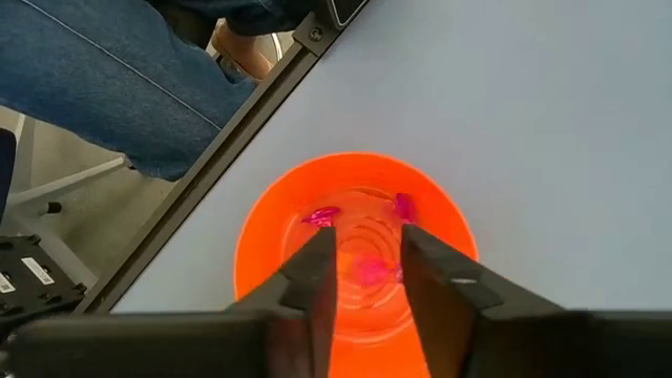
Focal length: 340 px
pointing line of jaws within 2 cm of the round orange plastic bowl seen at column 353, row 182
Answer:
Yes.
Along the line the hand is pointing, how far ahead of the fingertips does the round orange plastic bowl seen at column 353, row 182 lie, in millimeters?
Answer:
84 mm.
